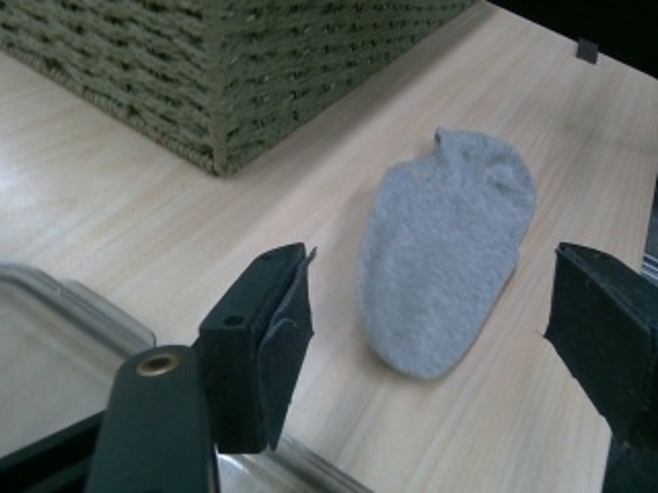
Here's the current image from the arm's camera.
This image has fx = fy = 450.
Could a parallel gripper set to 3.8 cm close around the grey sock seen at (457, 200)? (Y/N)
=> N
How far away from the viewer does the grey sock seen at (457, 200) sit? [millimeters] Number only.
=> 236
